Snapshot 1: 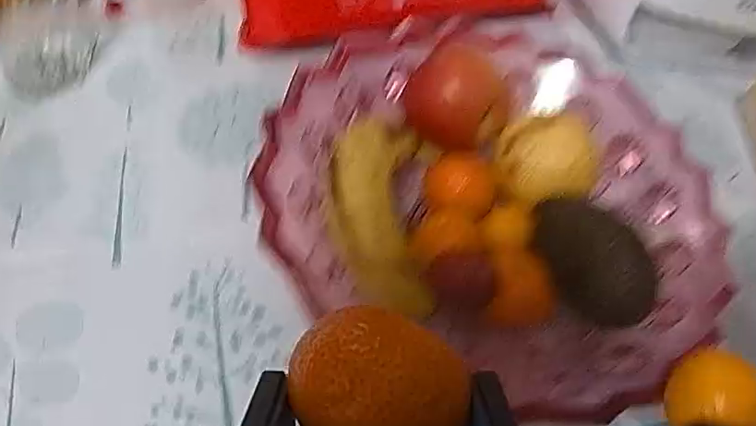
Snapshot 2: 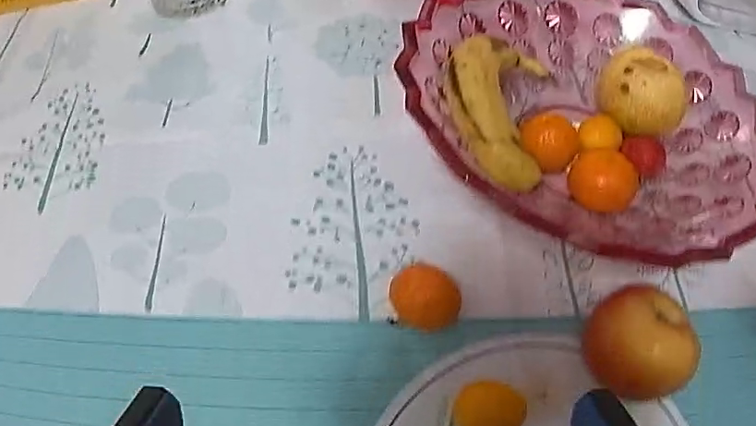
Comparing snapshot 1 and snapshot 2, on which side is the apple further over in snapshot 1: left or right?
left

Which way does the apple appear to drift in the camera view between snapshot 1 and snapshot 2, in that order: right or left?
right

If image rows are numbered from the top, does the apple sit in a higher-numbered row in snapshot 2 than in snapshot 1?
yes

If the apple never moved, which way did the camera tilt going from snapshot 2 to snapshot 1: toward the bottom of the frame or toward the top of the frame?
toward the bottom of the frame

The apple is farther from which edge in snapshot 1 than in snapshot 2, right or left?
right

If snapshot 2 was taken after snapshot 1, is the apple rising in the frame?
no

